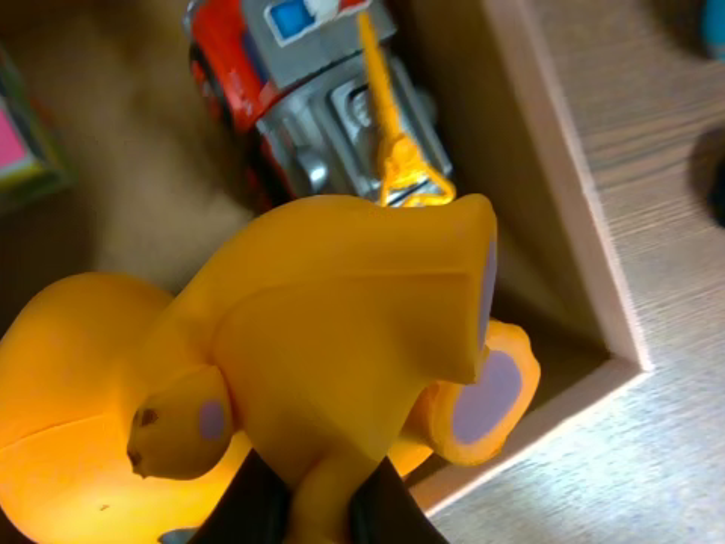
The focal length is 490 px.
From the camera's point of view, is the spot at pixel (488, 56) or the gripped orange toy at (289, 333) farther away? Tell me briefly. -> The spot at pixel (488, 56) is deeper.
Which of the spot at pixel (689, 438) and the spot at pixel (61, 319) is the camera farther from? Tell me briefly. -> My answer is the spot at pixel (689, 438).
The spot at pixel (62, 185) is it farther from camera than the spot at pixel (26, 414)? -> yes
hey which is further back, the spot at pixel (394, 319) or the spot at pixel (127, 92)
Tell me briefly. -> Farther: the spot at pixel (127, 92)
